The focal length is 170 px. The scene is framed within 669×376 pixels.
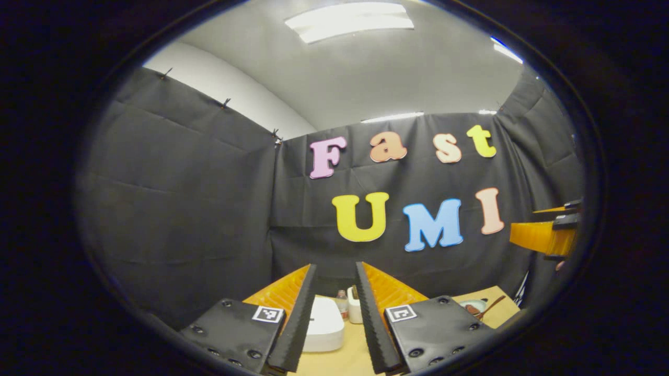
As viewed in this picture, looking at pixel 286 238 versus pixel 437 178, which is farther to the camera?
pixel 286 238

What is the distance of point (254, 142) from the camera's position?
125.1cm

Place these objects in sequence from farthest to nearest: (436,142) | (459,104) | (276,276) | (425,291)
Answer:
1. (459,104)
2. (276,276)
3. (436,142)
4. (425,291)

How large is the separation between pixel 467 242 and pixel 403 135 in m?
0.899

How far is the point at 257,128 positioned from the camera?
1299 mm

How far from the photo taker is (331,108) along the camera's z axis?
311.7cm

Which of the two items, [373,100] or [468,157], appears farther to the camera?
[373,100]

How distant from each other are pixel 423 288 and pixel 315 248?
0.781 metres

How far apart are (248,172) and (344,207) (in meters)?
0.774

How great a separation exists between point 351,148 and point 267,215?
0.880 m

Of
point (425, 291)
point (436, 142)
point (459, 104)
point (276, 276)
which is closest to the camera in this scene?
point (425, 291)

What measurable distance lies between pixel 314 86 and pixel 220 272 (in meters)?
3.272

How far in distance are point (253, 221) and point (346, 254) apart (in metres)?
0.706

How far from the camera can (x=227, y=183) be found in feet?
3.092

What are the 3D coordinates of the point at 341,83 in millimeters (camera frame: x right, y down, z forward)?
(120, -2145, 2381)

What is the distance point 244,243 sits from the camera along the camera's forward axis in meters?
0.970

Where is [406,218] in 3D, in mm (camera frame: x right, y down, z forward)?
(426, 184, 918)

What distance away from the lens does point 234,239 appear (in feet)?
2.956

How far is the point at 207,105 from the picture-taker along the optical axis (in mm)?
788

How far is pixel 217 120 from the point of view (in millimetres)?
881

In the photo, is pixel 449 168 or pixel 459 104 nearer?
pixel 449 168

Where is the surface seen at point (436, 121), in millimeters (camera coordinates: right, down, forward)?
(747, -573, 960)

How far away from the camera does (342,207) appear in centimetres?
108.7
